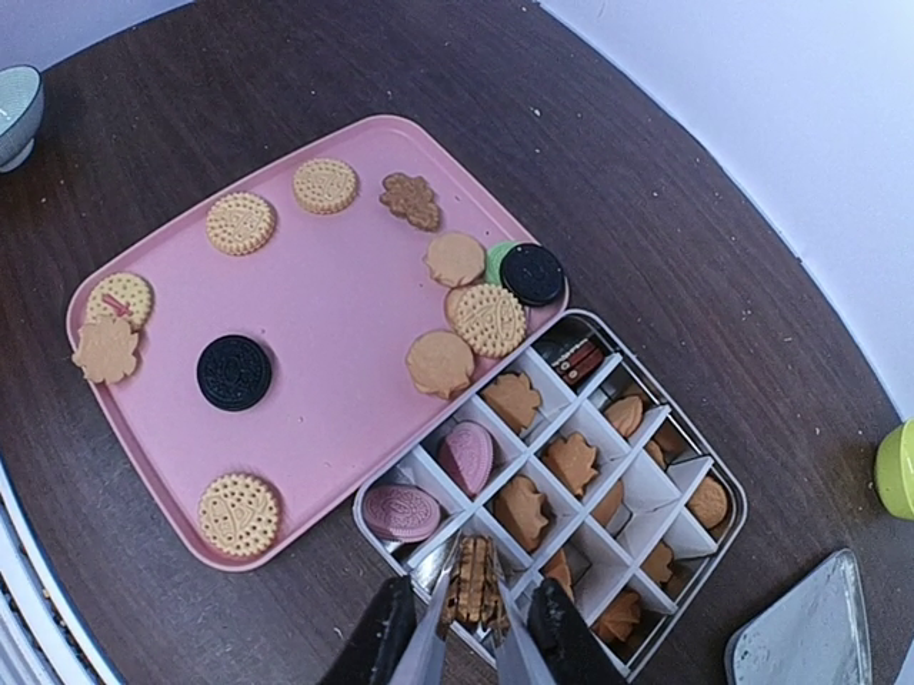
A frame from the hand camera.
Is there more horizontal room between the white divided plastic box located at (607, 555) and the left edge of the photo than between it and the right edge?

yes

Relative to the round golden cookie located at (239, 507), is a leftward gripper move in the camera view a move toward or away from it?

toward

